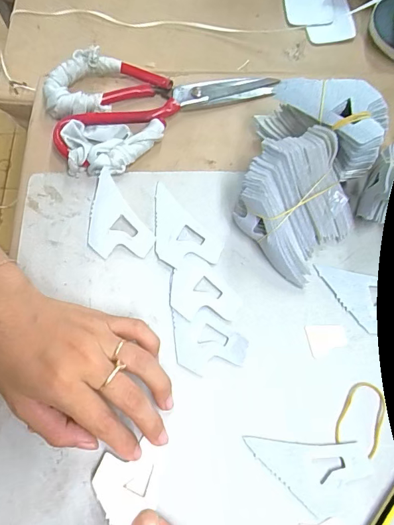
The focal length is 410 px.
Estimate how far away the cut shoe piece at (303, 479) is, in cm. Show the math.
Edge pixels: (257, 460), (370, 460)
Real span ≈ 7.7 cm
Span in the image = 370 - 257 = 113 px
Distance from the camera = focal length * real span / span in the image = 410 * 7.7 / 113 = 27.9 cm
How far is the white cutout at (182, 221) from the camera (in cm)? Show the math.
Edge pixels: (155, 195), (219, 259)
Real span ≈ 7.5 cm
Span in the image = sqrt((219 - 155)^2 + (259 - 195)^2) = 91 px
Distance from the camera = focal length * real span / span in the image = 410 * 7.5 / 91 = 33.8 cm
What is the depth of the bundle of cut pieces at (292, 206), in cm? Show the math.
Edge pixels: (301, 134), (301, 287)
Real span ≈ 11.9 cm
Span in the image = 287 - 134 = 153 px
Distance from the camera = focal length * real span / span in the image = 410 * 11.9 / 153 = 31.9 cm
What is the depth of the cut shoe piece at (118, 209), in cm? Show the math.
Edge pixels: (98, 179), (149, 251)
Real span ≈ 7.4 cm
Span in the image = sqrt((149 - 98)^2 + (251 - 179)^2) = 88 px
Distance from the camera = focal length * real span / span in the image = 410 * 7.4 / 88 = 34.5 cm
